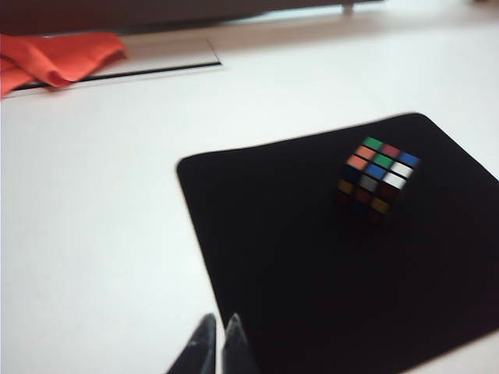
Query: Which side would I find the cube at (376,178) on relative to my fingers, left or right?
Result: right
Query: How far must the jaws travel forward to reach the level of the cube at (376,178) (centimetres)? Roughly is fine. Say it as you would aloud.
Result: twenty-four centimetres
